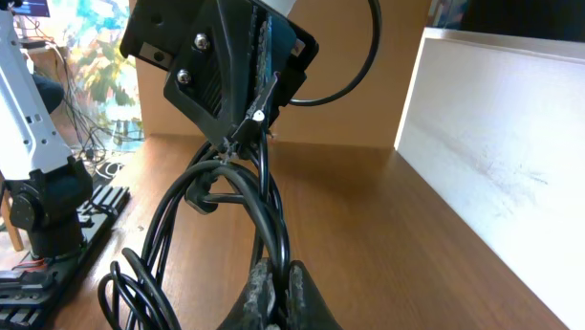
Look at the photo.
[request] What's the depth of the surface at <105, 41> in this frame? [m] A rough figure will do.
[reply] 2.08 m
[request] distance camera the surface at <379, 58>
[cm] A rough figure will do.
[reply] 91 cm
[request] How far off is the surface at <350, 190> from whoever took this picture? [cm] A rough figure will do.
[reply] 77 cm
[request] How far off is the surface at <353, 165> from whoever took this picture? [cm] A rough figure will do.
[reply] 91 cm
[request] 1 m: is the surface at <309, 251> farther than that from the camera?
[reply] no
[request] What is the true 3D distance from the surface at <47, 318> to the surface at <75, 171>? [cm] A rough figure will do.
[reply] 19 cm
